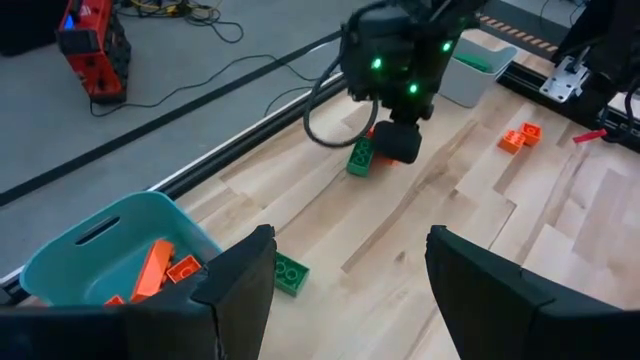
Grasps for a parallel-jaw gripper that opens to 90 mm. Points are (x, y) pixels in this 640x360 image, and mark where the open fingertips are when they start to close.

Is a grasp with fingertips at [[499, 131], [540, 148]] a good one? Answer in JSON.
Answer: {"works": true}

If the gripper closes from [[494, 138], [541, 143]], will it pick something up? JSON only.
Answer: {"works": true}

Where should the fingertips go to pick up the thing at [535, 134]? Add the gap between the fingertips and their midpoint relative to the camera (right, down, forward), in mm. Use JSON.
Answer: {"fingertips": [[504, 124], [535, 156]], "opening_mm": 81, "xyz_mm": [350, -76, 571]}

